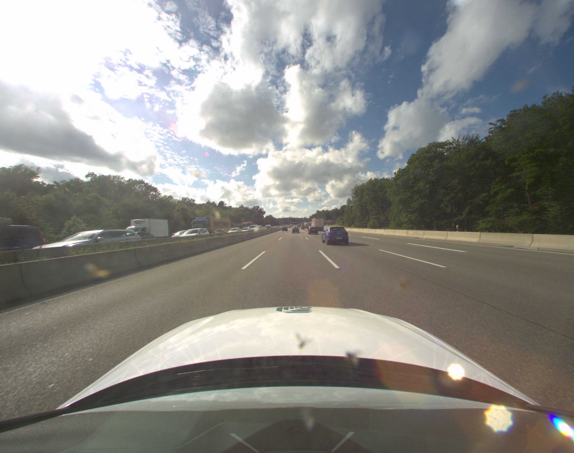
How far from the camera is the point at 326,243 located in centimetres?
1884

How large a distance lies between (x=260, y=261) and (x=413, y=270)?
5.94 meters

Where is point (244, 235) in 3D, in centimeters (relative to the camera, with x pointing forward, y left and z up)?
(2708, 584, -128)

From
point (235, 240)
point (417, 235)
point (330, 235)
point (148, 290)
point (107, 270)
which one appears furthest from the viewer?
point (417, 235)

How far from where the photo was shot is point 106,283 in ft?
20.5

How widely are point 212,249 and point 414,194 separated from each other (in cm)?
5235

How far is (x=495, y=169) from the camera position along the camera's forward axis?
4339cm

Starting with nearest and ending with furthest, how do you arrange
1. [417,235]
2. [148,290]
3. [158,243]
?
[148,290]
[158,243]
[417,235]

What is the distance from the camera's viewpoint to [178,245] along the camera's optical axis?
38.5ft

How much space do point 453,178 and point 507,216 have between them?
11447 mm

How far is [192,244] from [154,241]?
6.78 feet

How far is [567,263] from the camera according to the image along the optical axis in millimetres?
7784

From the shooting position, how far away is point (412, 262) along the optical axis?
857cm

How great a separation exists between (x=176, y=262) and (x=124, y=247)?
7.73ft

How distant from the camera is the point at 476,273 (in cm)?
650

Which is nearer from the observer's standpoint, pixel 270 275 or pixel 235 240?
pixel 270 275

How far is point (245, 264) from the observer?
29.0ft

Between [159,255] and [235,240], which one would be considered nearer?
[159,255]

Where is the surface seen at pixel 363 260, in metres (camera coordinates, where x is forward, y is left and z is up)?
(9.25, -3.12, -1.51)

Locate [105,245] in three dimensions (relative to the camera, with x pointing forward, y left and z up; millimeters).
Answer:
(8717, 7526, -810)

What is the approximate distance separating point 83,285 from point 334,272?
7289mm

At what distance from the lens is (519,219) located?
35149mm

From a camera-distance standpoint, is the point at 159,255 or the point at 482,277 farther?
the point at 159,255
